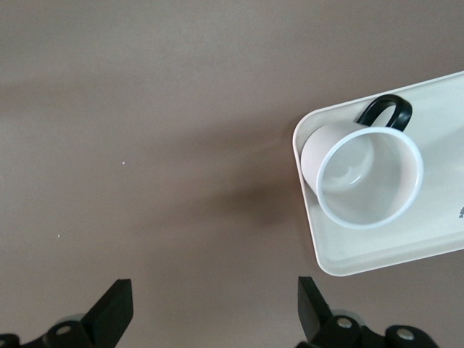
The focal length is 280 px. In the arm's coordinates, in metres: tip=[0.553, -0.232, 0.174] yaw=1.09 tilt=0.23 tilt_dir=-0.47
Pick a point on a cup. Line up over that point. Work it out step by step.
Cup: at (370, 175)
Where the gripper would land: (224, 181)
Offset right in the picture ~ 0.173 m
Offset up in the picture ~ 0.006 m
Picture right, in the arm's axes = (cos(yaw), sin(yaw)) = (cos(1.09), sin(1.09)) = (0.462, 0.887)
Picture up, in the arm's axes = (-sin(yaw), cos(yaw)) = (-0.887, 0.462)
Move = offset right * picture right + offset up * picture up = 0.173 * (0.462, 0.887) + 0.006 * (-0.887, 0.462) = (0.075, 0.156) m
New position = tip + move = (0.553, -0.232) + (0.075, 0.156) = (0.628, -0.076) m
Length of the move = sqrt(0.075**2 + 0.156**2) = 0.173 m
Already lined up (within 0.02 m)? 0.173 >= 0.02, so no
